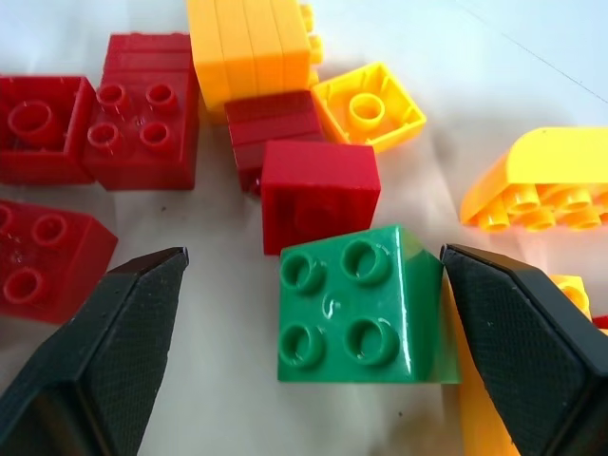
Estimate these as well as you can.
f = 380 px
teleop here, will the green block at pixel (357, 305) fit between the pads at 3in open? yep
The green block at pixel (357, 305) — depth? 8.3cm
